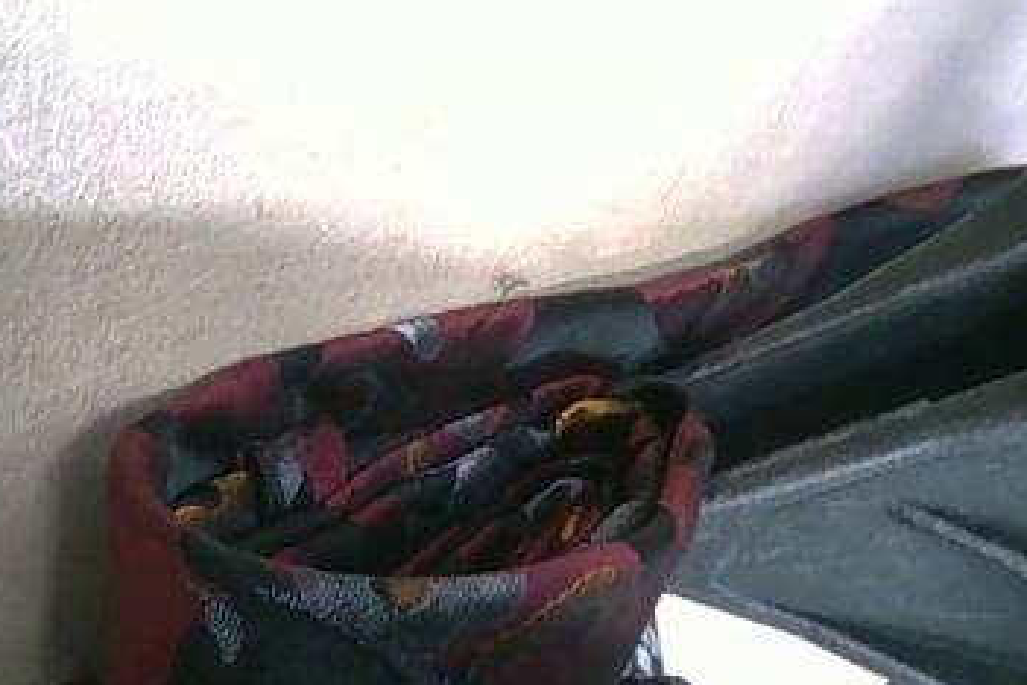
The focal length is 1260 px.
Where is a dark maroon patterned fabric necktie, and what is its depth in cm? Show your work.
Position in the image: (411, 493)
Opposite edges: (170, 403), (637, 647)
Size in pixels = sqrt((637 - 170)^2 + (647 - 403)^2) = 527 px
Real size: about 5.6 cm
Distance = focal length * real size / size in pixels = 1260 * 5.6 / 527 = 13.4 cm
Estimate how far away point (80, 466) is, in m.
0.13
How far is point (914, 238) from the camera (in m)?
0.23
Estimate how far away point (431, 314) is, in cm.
16.3
